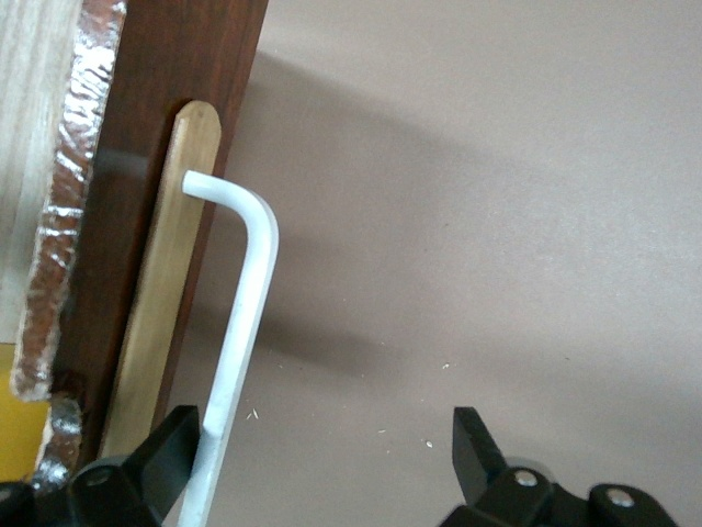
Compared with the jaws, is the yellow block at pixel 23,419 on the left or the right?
Left!
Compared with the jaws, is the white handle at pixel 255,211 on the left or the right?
Left!
